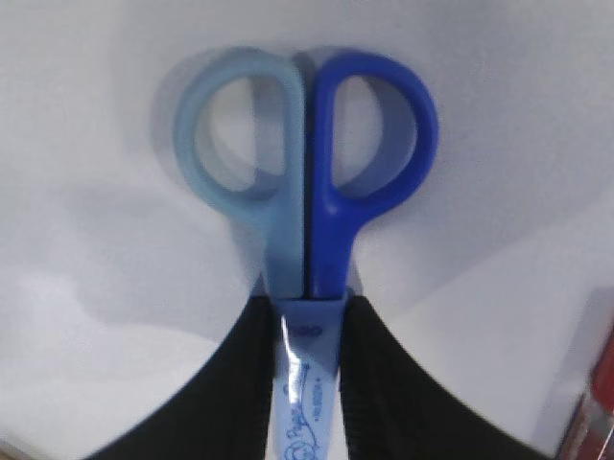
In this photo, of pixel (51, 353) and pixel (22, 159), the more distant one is pixel (51, 353).
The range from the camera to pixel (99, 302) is 4 inches.
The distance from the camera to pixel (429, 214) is 4 inches.
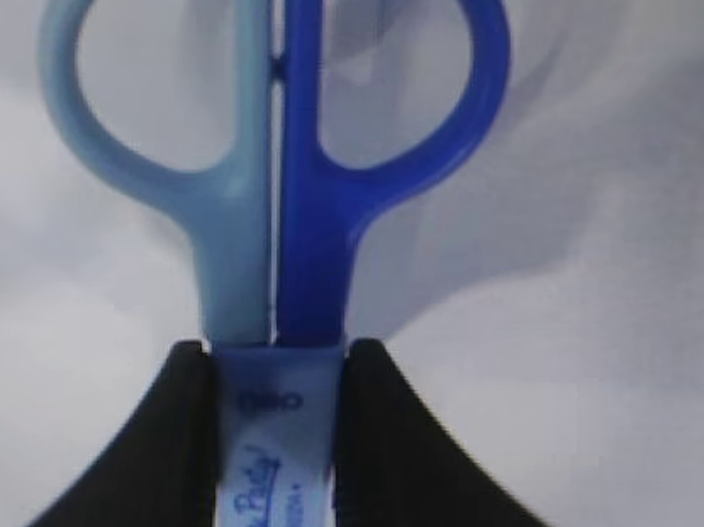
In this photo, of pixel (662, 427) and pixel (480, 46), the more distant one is pixel (662, 427).
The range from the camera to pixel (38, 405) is 6 inches.
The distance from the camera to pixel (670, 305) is 5 inches.
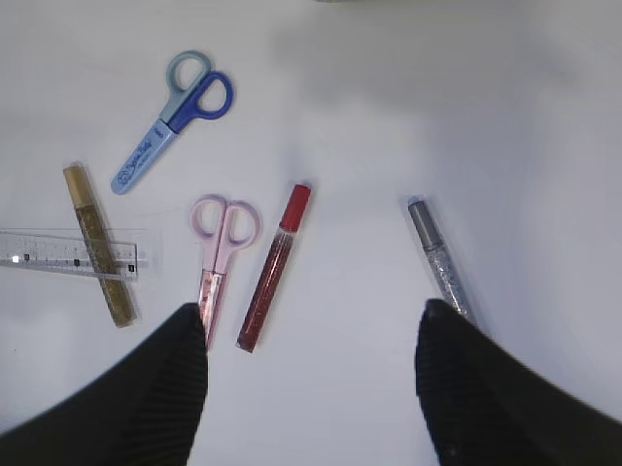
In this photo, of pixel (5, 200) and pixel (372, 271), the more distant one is pixel (5, 200).
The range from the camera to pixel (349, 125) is 13 inches.
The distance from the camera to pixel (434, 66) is 12 inches.
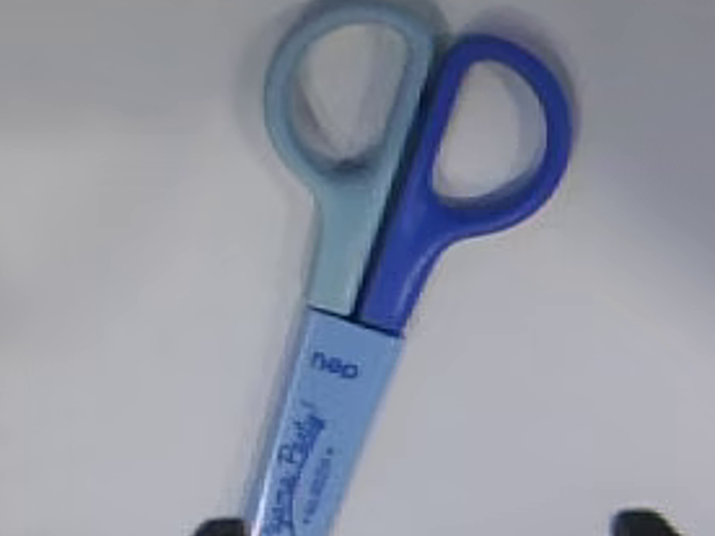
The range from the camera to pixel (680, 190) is 9 inches.
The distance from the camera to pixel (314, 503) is 9 inches.
